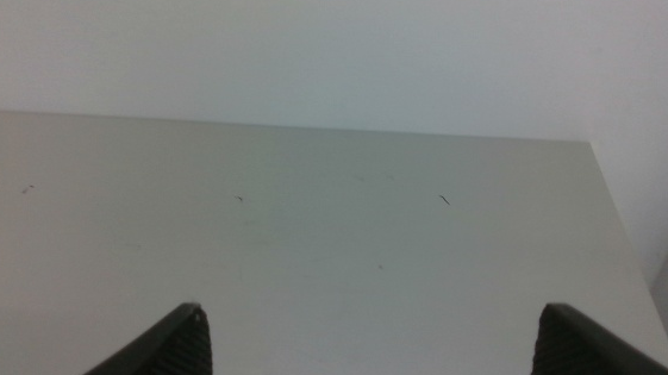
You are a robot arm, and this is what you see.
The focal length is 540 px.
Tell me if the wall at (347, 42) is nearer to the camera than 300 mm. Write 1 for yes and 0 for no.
0
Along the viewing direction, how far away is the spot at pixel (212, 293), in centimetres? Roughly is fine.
46 cm
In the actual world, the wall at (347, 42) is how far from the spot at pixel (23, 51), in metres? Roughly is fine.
0.39 m
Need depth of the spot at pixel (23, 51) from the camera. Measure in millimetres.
652 mm
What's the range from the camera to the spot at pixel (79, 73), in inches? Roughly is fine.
26 in
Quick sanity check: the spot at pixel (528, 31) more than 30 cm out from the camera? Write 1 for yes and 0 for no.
1
